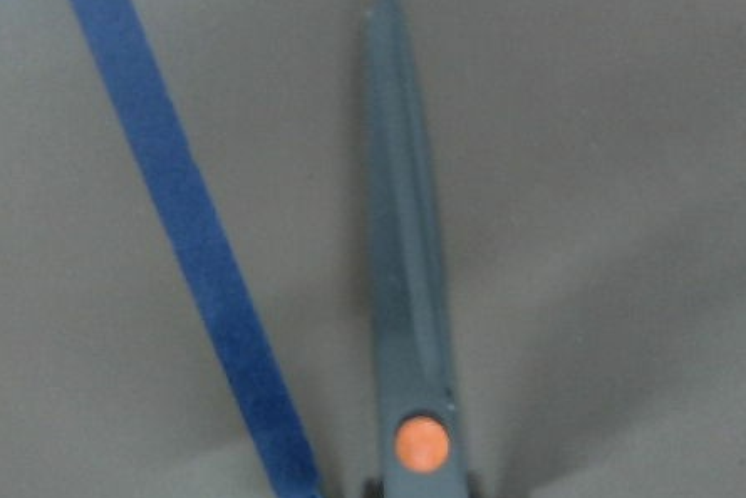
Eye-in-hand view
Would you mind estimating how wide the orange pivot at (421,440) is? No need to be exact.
Maybe 1cm.
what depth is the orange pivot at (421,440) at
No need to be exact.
I'd estimate 15cm.
